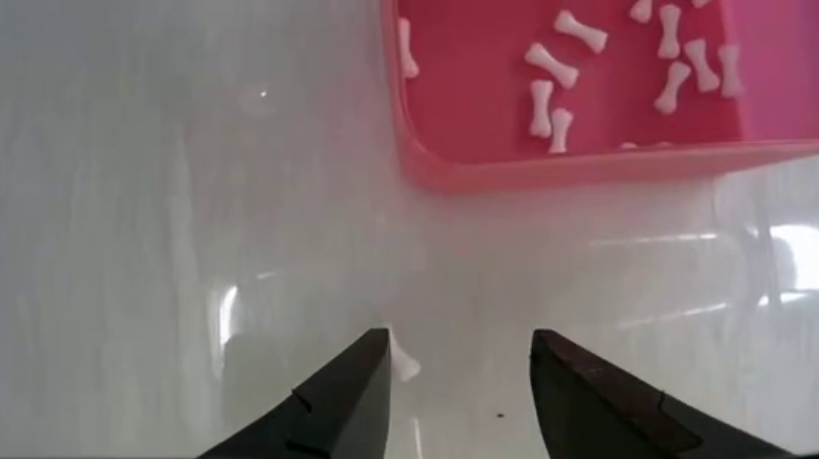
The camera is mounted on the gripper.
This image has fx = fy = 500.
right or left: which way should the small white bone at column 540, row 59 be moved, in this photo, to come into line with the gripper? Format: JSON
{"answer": "left"}
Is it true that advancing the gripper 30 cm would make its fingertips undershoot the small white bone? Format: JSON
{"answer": false}
